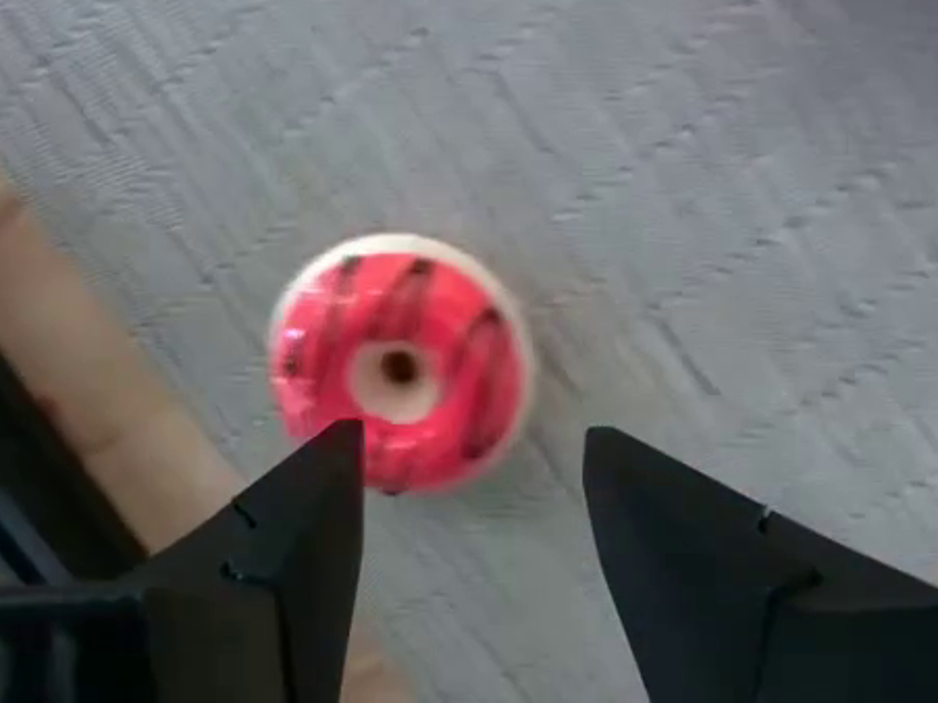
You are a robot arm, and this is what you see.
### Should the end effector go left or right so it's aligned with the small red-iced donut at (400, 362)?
left

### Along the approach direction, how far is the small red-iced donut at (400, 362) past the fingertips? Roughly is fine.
roughly 22 mm

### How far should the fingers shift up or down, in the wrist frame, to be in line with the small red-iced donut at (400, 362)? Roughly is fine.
up by 7 mm

